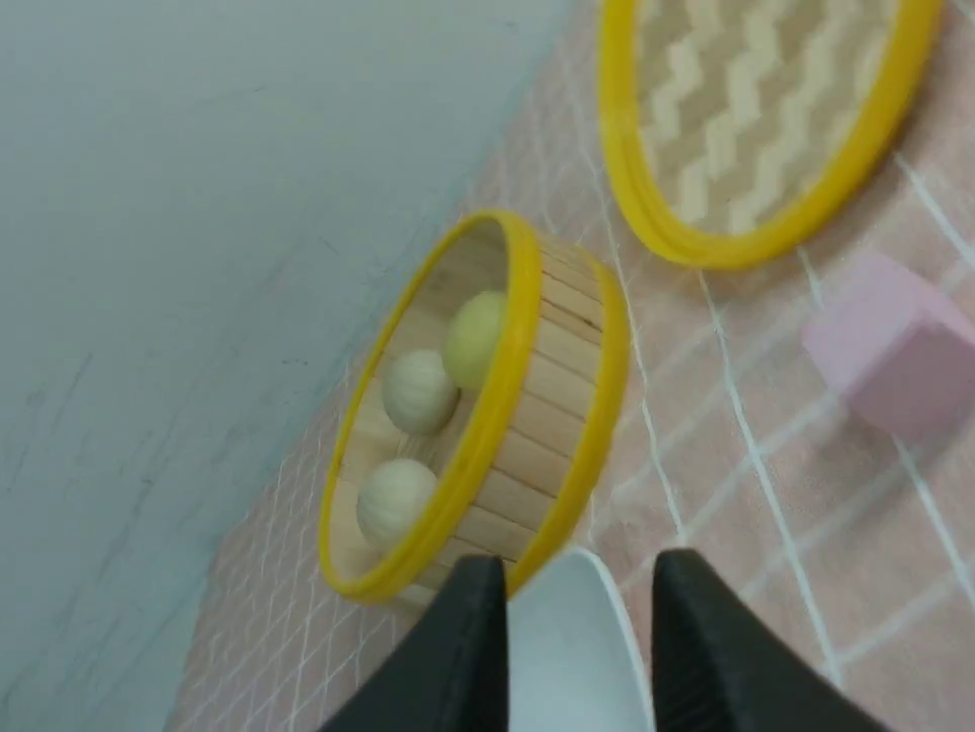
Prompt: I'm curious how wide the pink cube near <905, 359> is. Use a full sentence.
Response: Side to side, the width of the pink cube near <905, 359> is about 4.9 cm.

